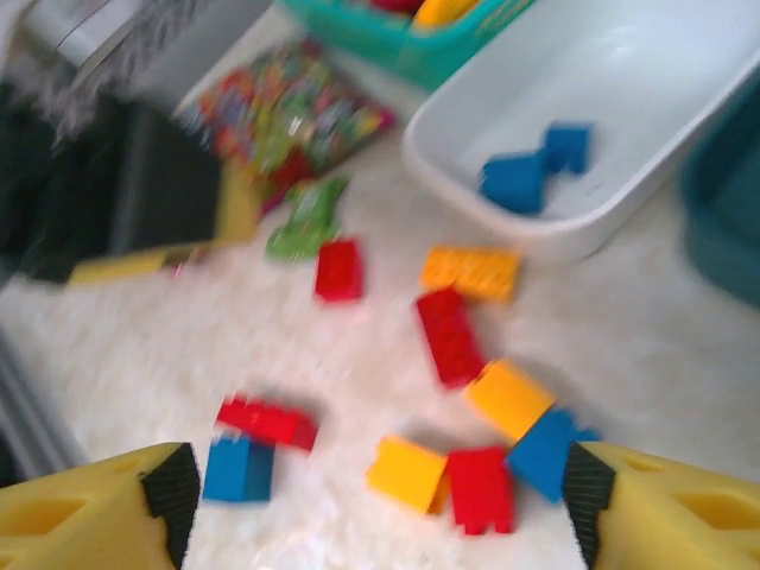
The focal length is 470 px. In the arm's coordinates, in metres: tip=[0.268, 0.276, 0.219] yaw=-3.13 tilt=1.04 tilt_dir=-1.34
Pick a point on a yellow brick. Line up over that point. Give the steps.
Yellow brick: at (505, 394)
Where the gripper would land: (505, 530)
Gap right in the image ≈ 0.011 m
Gap up in the image ≈ 0.068 m
Image right, in the arm's axes = (cos(yaw), sin(yaw)) = (cos(-3.13), sin(-3.13)) = (-1.000, -0.012)
Image up, in the arm's axes = (-sin(yaw), cos(yaw)) = (0.012, -1.000)
Move = gap right * image right + gap up * image up = 0.011 * (-1.000, -0.012) + 0.068 * (0.012, -1.000) = (-0.010, -0.068) m
Goal = tip + move = (0.268, 0.276) + (-0.010, -0.068) = (0.258, 0.208) m
Length of the move = sqrt((-0.010)^2 + (-0.068)^2) = 0.069 m
Lined up to begin with (within 0.02 m)? 0.069 >= 0.02, so no
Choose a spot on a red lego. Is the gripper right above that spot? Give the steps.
Red lego: at (479, 474)
Where the gripper would land: (505, 530)
Gap right in the image ≈ -0.010 m
Gap up in the image ≈ 0.027 m
Image right, in the arm's axes = (cos(yaw), sin(yaw)) = (cos(-3.13), sin(-3.13)) = (-1.000, -0.012)
Image up, in the arm's axes = (-sin(yaw), cos(yaw)) = (0.012, -1.000)
Move = gap right * image right + gap up * image up = -0.010 * (-1.000, -0.012) + 0.027 * (0.012, -1.000) = (0.010, -0.027) m
Goal = tip + move = (0.268, 0.276) + (0.010, -0.027) = (0.278, 0.249) m
Length of the move = sqrt(0.010^2 + (-0.027)^2) = 0.029 m
Lined up (within 0.02 m)? 0.029 >= 0.02, so no
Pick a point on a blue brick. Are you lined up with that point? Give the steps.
Blue brick: at (537, 460)
Where the gripper would land: (505, 530)
Gap right in the image ≈ 0.021 m
Gap up in the image ≈ 0.032 m
Image right, in the arm's axes = (cos(yaw), sin(yaw)) = (cos(-3.13), sin(-3.13)) = (-1.000, -0.012)
Image up, in the arm's axes = (-sin(yaw), cos(yaw)) = (0.012, -1.000)
Move = gap right * image right + gap up * image up = 0.021 * (-1.000, -0.012) + 0.032 * (0.012, -1.000) = (-0.021, -0.032) m
Goal = tip + move = (0.268, 0.276) + (-0.021, -0.032) = (0.247, 0.244) m
Length of the move = sqrt((-0.021)^2 + (-0.032)^2) = 0.038 m
Lined up (within 0.02 m)? 0.038 >= 0.02, so no
